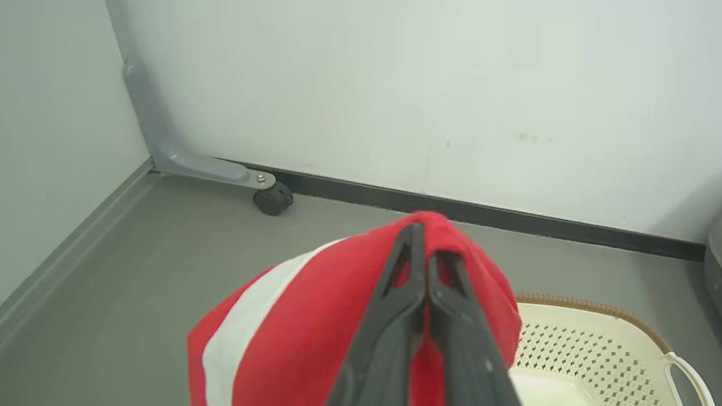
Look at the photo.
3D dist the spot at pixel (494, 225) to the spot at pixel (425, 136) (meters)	0.236
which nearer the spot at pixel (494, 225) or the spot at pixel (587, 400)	spot at pixel (587, 400)
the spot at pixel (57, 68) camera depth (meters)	0.554
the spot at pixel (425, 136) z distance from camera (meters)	0.682
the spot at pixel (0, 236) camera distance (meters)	0.510
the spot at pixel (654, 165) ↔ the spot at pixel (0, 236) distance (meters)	0.940
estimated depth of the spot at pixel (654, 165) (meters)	0.611
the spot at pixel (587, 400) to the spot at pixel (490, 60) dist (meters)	0.518
